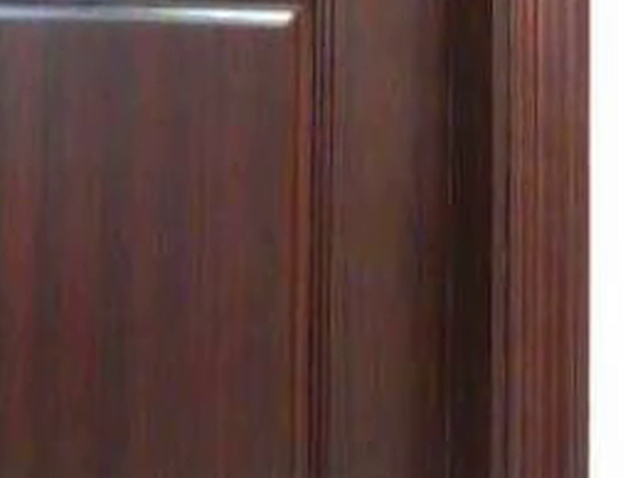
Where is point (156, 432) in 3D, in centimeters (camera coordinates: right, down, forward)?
(-15.7, 14.0, 75.3)

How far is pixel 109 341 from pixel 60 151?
0.480ft

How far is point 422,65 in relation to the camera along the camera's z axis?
2.713ft

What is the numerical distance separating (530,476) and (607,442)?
0.260ft

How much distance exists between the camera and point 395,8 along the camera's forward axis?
0.823 meters

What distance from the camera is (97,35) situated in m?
0.754

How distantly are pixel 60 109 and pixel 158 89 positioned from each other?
0.097 m

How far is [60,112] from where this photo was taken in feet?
2.435

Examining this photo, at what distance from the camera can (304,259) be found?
0.792 metres

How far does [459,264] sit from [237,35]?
0.269m

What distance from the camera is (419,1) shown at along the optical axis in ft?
2.720

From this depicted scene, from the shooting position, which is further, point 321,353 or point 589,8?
point 321,353

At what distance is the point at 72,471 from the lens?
733mm

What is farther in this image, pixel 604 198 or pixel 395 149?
pixel 395 149

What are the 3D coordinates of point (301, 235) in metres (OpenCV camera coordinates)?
(-0.020, -0.003, 0.793)

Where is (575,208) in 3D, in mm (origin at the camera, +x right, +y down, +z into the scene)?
(209, -19, 723)

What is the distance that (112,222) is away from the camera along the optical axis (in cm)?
75.0

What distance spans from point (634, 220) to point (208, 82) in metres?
0.392

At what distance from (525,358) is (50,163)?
448 millimetres

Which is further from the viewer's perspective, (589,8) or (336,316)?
(336,316)

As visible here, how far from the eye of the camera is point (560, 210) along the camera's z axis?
2.366ft
